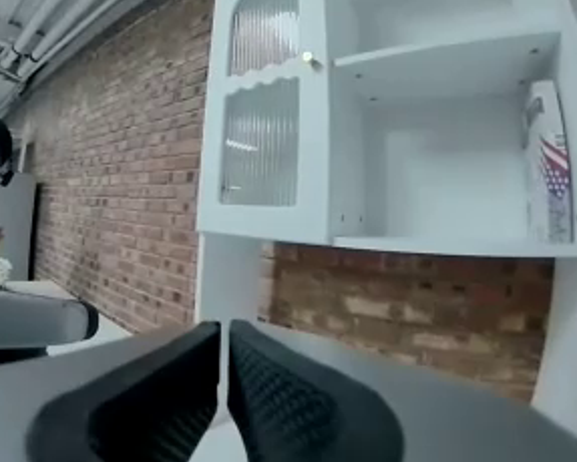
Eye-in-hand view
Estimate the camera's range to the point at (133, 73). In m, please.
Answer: Roughly 1.284 m.
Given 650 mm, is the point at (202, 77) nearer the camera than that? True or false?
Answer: False.
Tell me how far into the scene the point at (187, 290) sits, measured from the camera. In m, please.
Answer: Roughly 1.083 m.
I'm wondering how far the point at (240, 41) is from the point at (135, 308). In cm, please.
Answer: Roughly 115.7 cm.
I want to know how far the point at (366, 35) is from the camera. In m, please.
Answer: Roughly 0.689 m.
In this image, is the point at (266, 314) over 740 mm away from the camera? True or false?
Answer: True.
